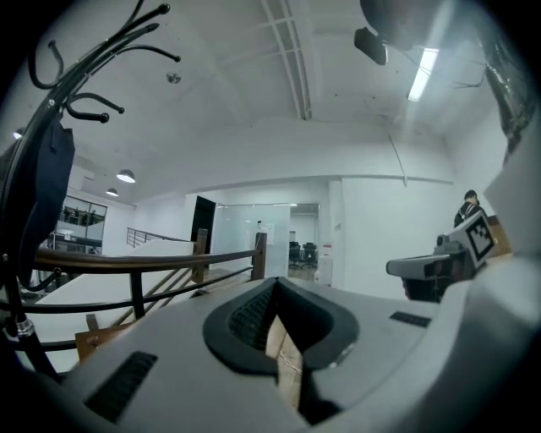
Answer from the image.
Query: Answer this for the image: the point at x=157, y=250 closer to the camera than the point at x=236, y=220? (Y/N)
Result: Y.
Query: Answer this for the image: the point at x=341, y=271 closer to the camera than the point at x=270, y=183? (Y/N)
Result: Y.
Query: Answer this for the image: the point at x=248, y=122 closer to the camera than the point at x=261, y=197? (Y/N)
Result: Y.
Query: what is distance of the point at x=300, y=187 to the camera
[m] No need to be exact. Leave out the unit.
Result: 3.7
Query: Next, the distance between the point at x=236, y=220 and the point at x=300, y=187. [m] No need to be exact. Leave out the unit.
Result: 2.4
